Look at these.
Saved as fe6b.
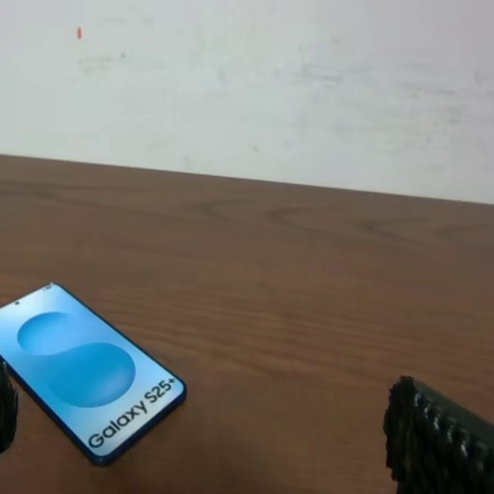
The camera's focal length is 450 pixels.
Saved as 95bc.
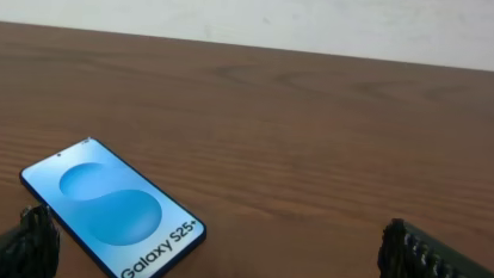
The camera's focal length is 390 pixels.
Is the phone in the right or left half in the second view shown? Left.
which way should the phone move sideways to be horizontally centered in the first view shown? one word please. Right.
